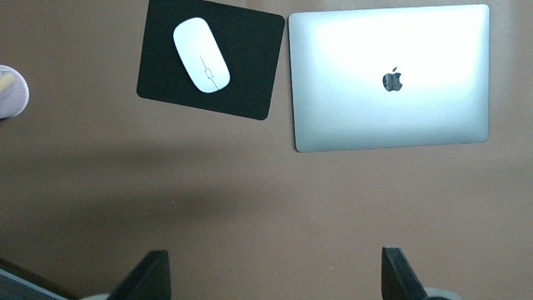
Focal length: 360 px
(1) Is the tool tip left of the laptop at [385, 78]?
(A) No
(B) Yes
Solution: (B)
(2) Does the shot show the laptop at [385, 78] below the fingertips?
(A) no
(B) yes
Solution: (A)
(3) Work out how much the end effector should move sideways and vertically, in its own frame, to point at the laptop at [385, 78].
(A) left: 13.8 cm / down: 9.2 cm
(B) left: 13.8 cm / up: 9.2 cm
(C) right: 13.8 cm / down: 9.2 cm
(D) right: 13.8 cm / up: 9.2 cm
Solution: (D)
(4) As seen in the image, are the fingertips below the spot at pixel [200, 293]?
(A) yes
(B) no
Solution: (B)
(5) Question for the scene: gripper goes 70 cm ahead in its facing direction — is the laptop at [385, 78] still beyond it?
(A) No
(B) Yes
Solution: (A)
